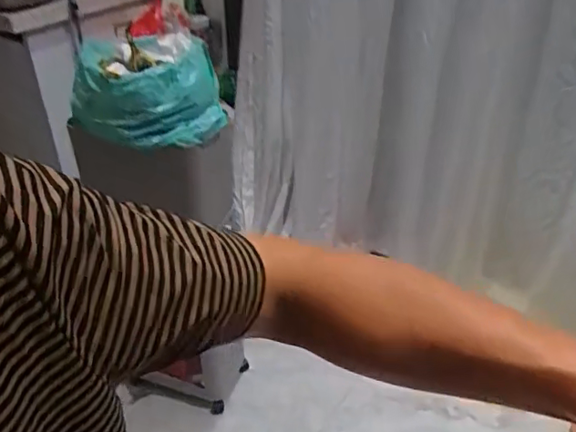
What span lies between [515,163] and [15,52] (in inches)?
56.05

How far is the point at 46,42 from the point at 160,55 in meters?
0.590

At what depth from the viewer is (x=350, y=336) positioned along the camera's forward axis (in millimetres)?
367

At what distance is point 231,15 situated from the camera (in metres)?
1.673

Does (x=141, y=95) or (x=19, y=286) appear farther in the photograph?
(x=141, y=95)

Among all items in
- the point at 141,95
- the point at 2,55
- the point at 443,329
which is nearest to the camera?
the point at 443,329

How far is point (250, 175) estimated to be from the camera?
1.759m

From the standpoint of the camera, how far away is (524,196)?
1.547 m

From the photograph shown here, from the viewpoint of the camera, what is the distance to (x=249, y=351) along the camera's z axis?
1.488 meters

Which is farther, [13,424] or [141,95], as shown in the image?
[141,95]

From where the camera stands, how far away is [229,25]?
171.8cm

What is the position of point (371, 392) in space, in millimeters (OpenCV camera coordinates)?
(211, 446, 1398)

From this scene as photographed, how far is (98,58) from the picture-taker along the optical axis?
1.074 metres

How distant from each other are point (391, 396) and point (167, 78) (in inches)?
38.37

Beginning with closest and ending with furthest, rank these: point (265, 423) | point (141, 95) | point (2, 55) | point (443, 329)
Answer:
point (443, 329)
point (141, 95)
point (265, 423)
point (2, 55)

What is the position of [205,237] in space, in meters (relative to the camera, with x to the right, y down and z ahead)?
(-0.051, 0.013, 0.345)

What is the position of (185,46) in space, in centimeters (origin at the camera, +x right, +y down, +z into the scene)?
(-19.5, -32.3, 105.1)

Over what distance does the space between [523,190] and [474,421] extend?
2.090 ft

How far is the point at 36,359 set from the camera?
0.255 m

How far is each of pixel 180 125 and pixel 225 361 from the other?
2.515 ft

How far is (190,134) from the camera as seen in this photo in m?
0.982

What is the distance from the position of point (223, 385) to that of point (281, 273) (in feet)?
3.835

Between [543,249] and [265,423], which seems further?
[543,249]
